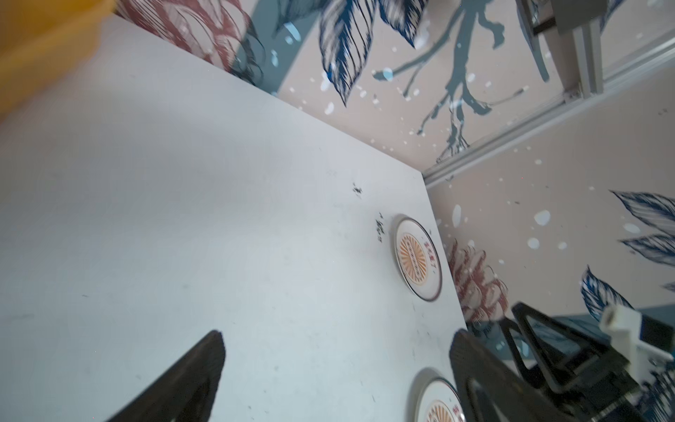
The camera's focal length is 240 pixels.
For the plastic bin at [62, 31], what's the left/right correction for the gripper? Something like 221 millimetres left.
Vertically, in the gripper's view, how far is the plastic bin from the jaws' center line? About 120 millimetres up.
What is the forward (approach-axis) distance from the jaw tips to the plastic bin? About 174 millimetres, forward only.
